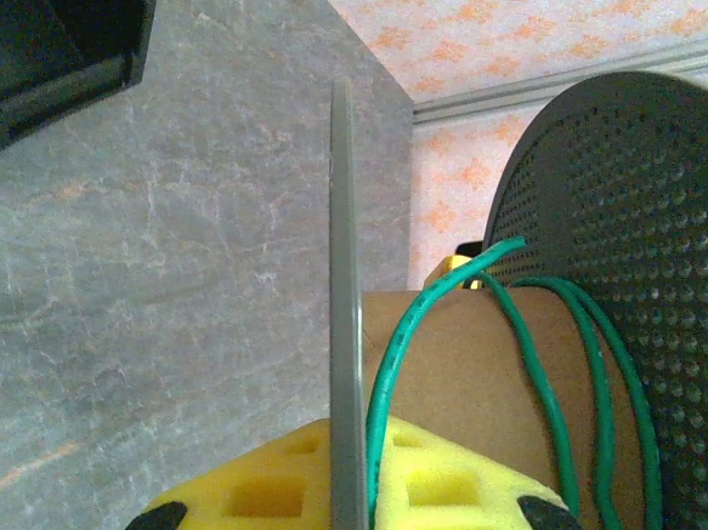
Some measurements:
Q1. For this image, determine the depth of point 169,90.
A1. approximately 392 mm

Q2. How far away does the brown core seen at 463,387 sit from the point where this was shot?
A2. approximately 110 mm

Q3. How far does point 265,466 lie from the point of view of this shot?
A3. approximately 73 mm

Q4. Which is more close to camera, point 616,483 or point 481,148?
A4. point 616,483

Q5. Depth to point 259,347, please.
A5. approximately 474 mm

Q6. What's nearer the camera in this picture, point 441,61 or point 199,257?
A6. point 199,257

